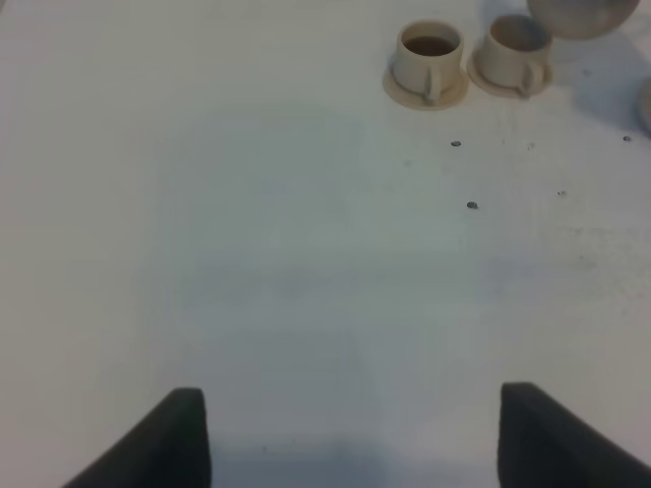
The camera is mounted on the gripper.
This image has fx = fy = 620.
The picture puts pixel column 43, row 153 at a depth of 38.7 cm.
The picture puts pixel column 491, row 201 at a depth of 38.0 cm.
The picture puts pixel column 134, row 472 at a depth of 9.0 cm.
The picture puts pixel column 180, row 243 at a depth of 35.3 cm.
